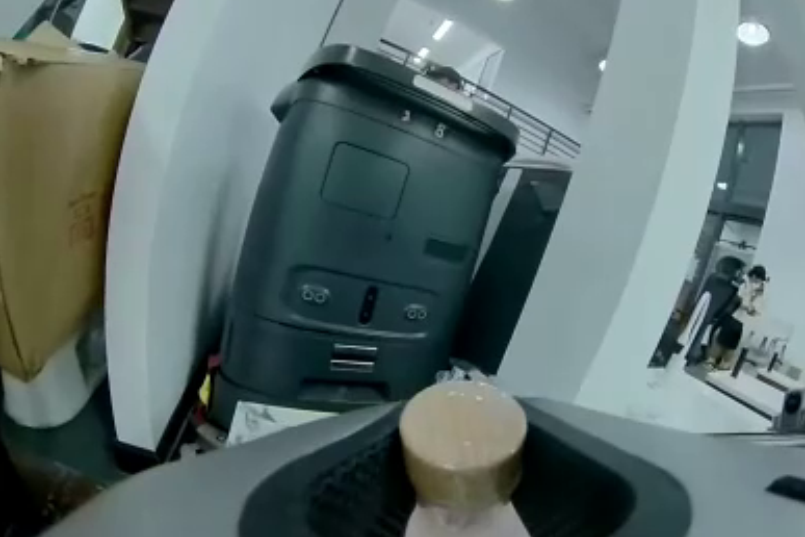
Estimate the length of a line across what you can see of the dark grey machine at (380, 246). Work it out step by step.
True size ≈ 51.2 cm
Edge pixels: (254, 205), (469, 275)
Apparent size = √((469 − 254)² + (275 − 205)²) = 226 px
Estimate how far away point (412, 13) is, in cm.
474.9
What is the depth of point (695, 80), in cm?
47.7
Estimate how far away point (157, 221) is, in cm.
41.1
